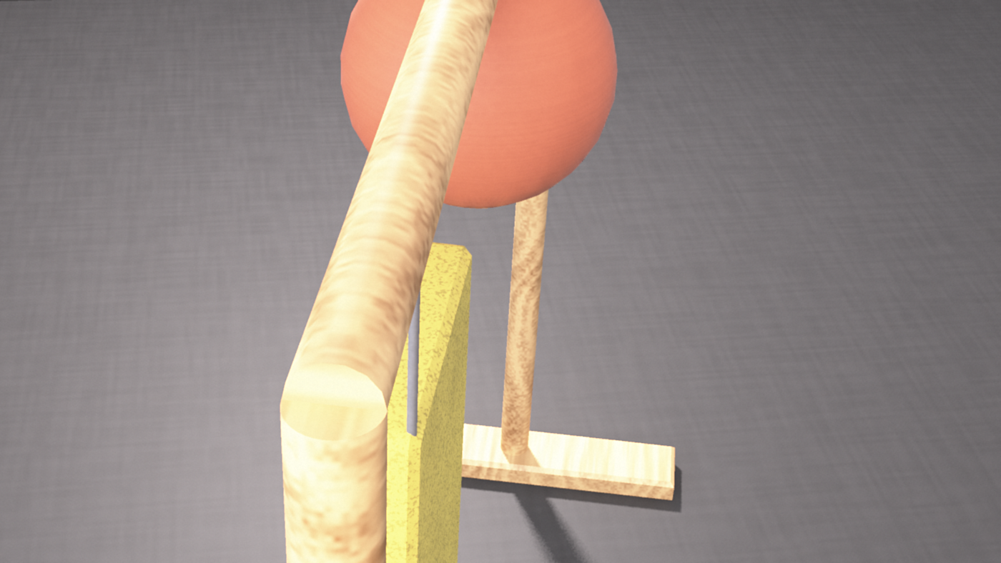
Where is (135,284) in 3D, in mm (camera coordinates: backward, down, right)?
(-876, 1, -210)

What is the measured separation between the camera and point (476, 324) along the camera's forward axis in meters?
0.860

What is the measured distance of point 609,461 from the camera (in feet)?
2.467

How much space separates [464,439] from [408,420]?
1.560 feet

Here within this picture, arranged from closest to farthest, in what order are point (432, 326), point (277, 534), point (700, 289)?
point (432, 326) → point (277, 534) → point (700, 289)

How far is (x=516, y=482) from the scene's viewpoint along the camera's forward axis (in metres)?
0.751

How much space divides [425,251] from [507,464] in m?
0.532

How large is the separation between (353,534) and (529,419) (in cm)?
54.5

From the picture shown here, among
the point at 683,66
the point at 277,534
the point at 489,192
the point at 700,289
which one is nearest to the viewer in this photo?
the point at 489,192

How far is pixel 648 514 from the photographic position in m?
0.740

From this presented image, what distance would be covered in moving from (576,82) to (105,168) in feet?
2.260

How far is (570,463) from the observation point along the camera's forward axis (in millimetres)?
750

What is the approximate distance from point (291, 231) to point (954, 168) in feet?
1.474

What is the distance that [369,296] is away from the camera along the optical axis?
0.205 m

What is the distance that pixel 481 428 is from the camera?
76.8 cm

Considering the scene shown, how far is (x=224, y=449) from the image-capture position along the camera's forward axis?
2.505ft

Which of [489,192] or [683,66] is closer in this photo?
[489,192]

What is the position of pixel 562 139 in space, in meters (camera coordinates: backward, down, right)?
(-0.350, -0.033, 0.014)

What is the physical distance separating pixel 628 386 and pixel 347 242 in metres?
0.613

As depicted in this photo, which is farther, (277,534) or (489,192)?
(277,534)

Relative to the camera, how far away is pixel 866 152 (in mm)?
1044

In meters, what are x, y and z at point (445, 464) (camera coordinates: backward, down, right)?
(-0.341, 0.041, -0.012)

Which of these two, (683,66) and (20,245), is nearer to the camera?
(20,245)
